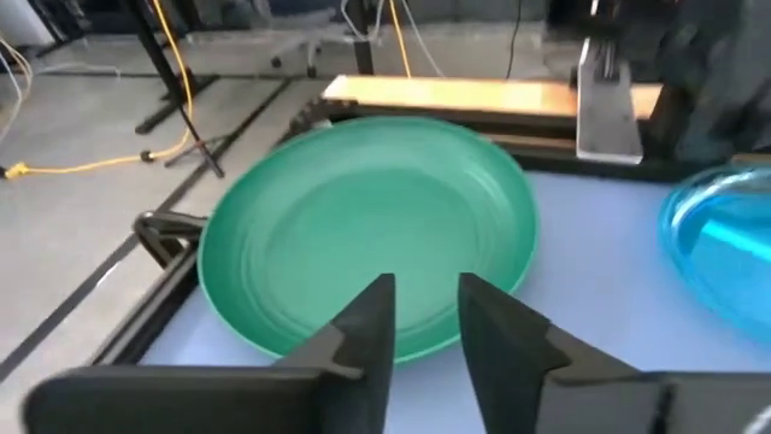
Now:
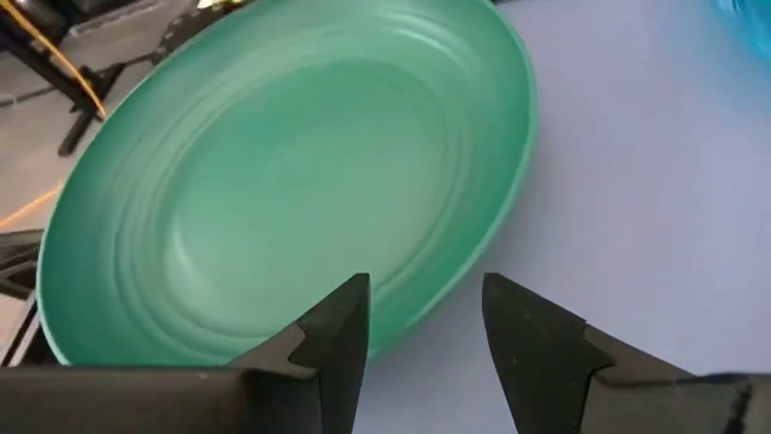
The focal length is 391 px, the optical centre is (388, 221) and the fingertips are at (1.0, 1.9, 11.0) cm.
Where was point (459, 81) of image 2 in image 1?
[493, 214]
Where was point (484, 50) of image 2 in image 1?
[513, 200]
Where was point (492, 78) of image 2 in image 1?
[513, 218]
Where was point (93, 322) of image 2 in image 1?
[223, 292]
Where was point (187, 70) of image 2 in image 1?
[322, 144]
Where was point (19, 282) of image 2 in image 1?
[165, 248]
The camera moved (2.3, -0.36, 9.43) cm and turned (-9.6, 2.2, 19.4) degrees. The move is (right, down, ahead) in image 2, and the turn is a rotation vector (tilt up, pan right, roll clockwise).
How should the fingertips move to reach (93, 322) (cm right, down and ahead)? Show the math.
Match in image 1: (223, 292)
Lens distortion: small
Corrected for the turn = (223, 292) rotated by (9.6, -2.2, -19.4) degrees = (232, 280)
Parallax in x = 232 - 93 = 139 px
Pixels from centre = 232 - 388 = -156 px
Depth = (focal length · move right - pixels from centre · move ahead) / parallax = (391 · 2.3 - (-156) · 9.43) / 139 = (899.3 - (-1471.08)) / 139 = 2370.38 / 139 = 17.1 cm
Right of the camera ≈ -13.1 cm
Down from the camera ≈ 4.5 cm
From the fingertips = (right, down, depth) - fingertips = (-13.1, 4.5, 17.1) - (1.0, 1.9, 11.0) = (-14.1, 2.6, 6.1) cm
Between the fingers? no
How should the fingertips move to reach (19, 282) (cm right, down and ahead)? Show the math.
Match in image 1: (165, 248)
Lens distortion: small
Corrected for the turn = (165, 248) rotated by (9.6, -2.2, -19.4) degrees = (159, 259)
Parallax in x = 159 - 19 = 140 px
Pixels from centre = 159 - 388 = -229 px
Depth = (focal length · move right - pixels from centre · move ahead) / parallax = (391 · 2.3 - (-229) · 9.43) / 140 = (899.3 - (-2159.47)) / 140 = 3058.77 / 140 = 21.8 cm
Right of the camera ≈ -20.8 cm
Down from the camera ≈ 3.5 cm
From the fingertips = (right, down, depth) - fingertips = (-20.8, 3.5, 21.8) - (1.0, 1.9, 11.0) = (-21.8, 1.6, 10.8) cm
Between the fingers? no
